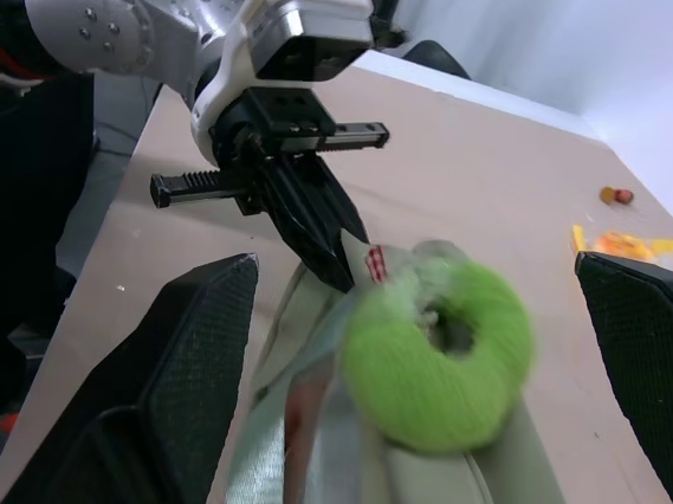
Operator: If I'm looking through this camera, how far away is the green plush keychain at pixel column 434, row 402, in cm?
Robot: 13.7cm
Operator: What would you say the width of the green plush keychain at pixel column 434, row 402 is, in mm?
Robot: 59mm
